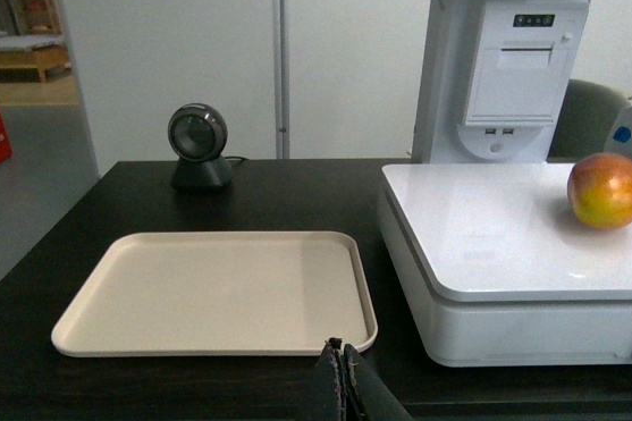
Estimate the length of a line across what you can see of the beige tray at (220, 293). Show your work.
True span: about 30.3 cm
Opposite edges: (78, 293), (368, 293)
Apparent span = 368 - 78 = 290 px
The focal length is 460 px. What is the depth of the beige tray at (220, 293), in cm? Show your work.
Depth = focal length * true span / apparent span = 460 * 30.3 / 290 = 48.1 cm
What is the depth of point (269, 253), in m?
0.561
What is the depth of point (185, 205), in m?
0.694
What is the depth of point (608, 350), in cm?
36.1
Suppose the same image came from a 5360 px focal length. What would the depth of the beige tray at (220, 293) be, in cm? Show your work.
Depth = focal length * true span / apparent span = 5360 * 30.3 / 290 = 560.0 cm
